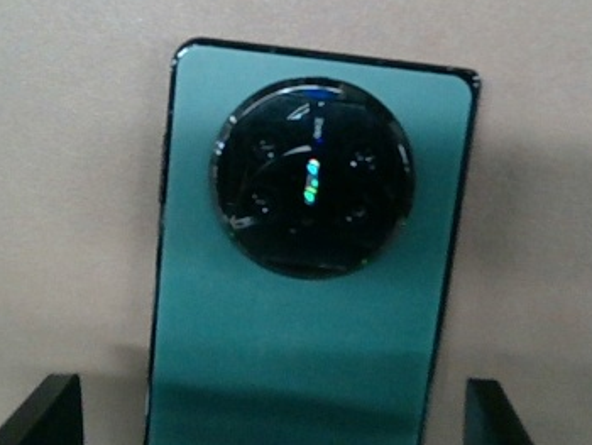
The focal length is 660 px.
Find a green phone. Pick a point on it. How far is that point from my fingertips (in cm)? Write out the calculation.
Where the fingertips would meet: at (279, 395), depth ≈ 16.4 cm
Green phone: at (312, 186), depth ≈ 14.6 cm
Forward = object depth − fingertip depth = 14.6 − 16.4 = -1.8 cm
Right of the fingertips ≈ 0.9 cm
Down from the fingertips ≈ -5.3 cm
Total distance = √(forward² + right² + down²) = √((-1.8)² + 0.9² + (-5.3)²) = 5.7 cm
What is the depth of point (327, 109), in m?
0.14
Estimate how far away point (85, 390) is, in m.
0.17
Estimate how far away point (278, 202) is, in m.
0.15
